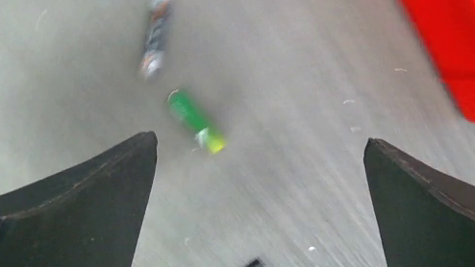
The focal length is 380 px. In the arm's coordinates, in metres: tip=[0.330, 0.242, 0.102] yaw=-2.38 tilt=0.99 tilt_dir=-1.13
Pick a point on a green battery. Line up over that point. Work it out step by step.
Green battery: pixel (184, 109)
Spot straight below the gripper: (202, 133)
Offset right in the picture ≈ -0.011 m
Offset up in the picture ≈ 0.015 m
Picture right, in the arm's axes = (cos(yaw), sin(yaw)) = (cos(-2.38), sin(-2.38)) = (-0.724, -0.690)
Picture up, in the arm's axes = (-sin(yaw), cos(yaw)) = (0.690, -0.724)
Move = offset right · picture right + offset up · picture up = -0.011 · (-0.724, -0.690) + 0.015 · (0.690, -0.724) = (0.018, -0.003) m
Goal = tip + move = (0.330, 0.242) + (0.018, -0.003) = (0.348, 0.239) m
Length of the move = √(0.018² + (-0.003)²) = 0.018 m
Already lined up (within 0.02 m)? 0.018 < 0.02, so yes
